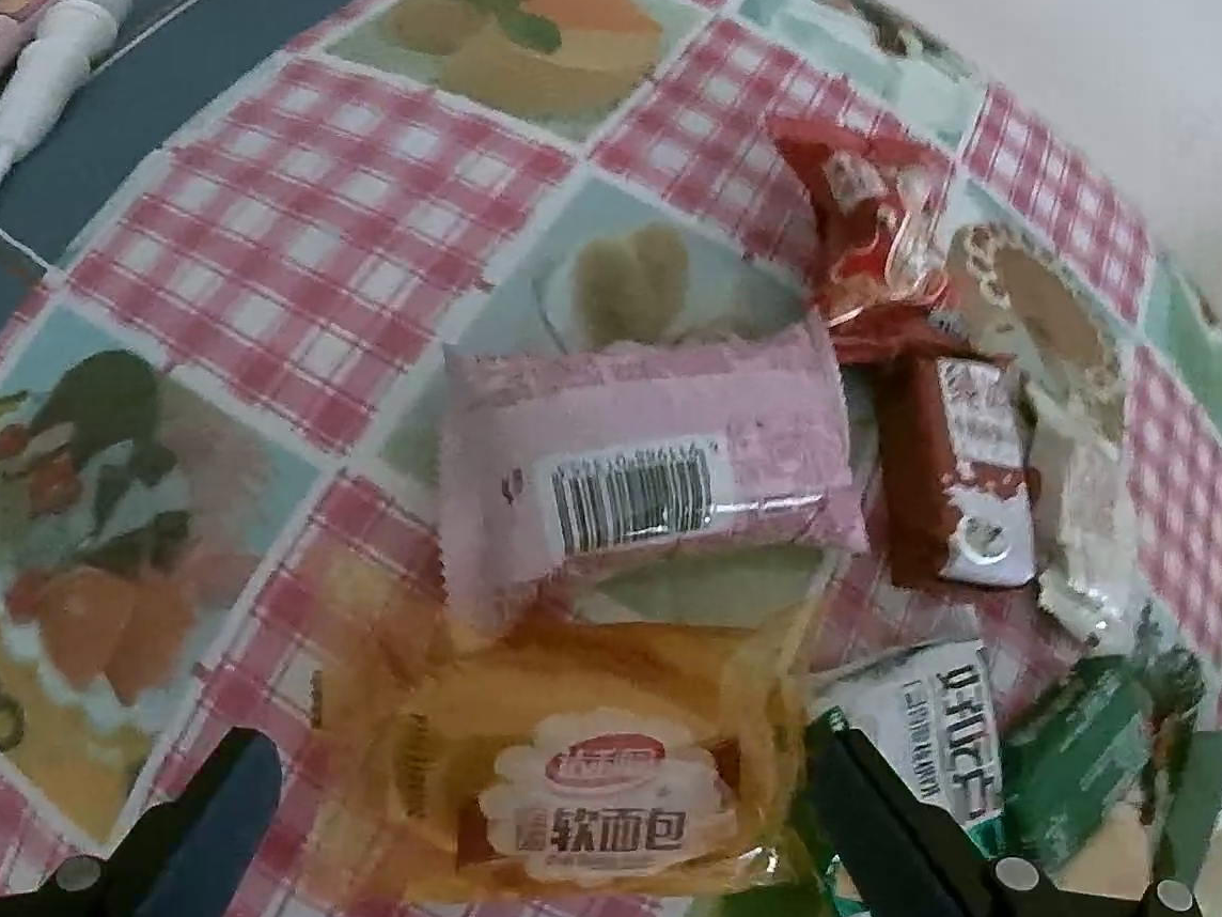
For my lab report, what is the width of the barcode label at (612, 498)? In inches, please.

Somewhere near 0.7 inches.

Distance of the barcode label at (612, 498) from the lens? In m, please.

About 0.125 meters from the camera.

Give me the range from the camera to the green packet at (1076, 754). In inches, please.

The green packet at (1076, 754) sits about 5.4 inches away.

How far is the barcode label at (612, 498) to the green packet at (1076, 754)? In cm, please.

They're about 15.9 centimeters apart.

